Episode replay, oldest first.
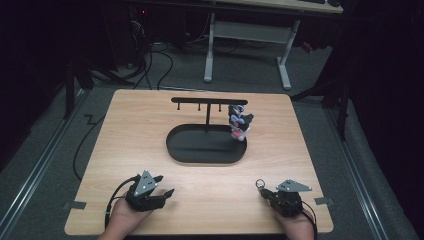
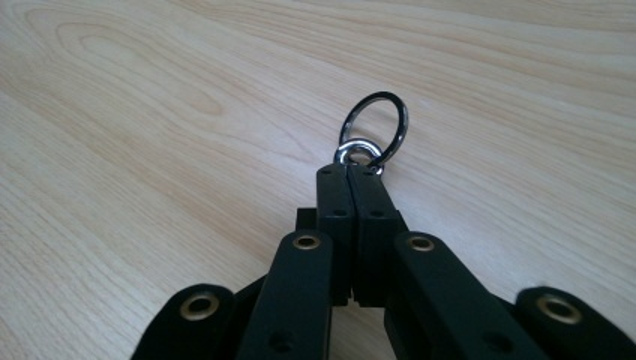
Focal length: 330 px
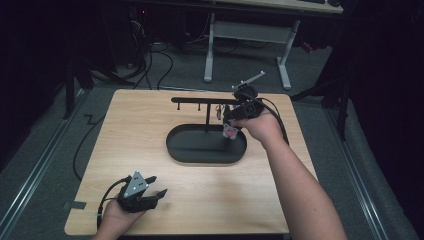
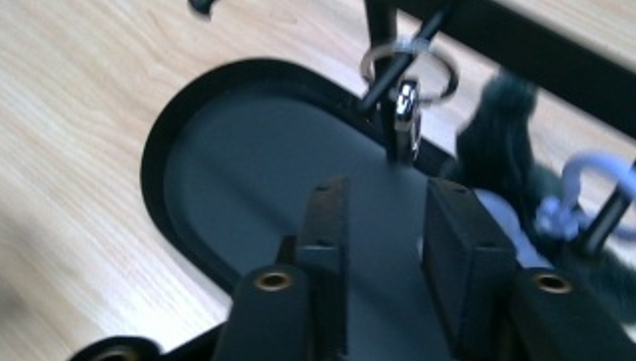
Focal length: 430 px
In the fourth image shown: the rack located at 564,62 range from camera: 110 millimetres
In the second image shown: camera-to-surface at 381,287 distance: 77 millimetres
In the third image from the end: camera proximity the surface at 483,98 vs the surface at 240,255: The surface at 240,255
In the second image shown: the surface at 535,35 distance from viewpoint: 151 millimetres
